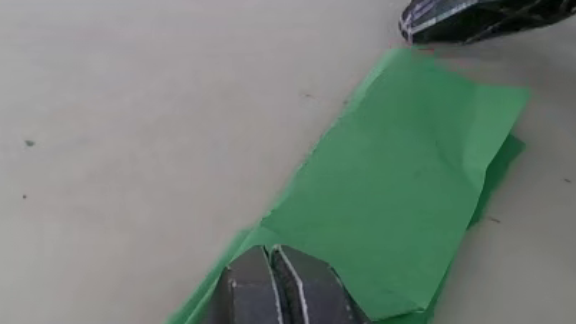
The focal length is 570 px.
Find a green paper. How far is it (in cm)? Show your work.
Pixel: (381, 202)
Edges: (282, 192), (430, 313)
Size in the image = sqrt((430 - 282)**2 + (313 - 192)**2) = 191 px
Real size ~ 3.9 cm
Distance = focal length * real size / size in the image = 570 * 3.9 / 191 = 11.6 cm
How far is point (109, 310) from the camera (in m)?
0.106
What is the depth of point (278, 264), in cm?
8.2
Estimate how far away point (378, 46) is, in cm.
16.2
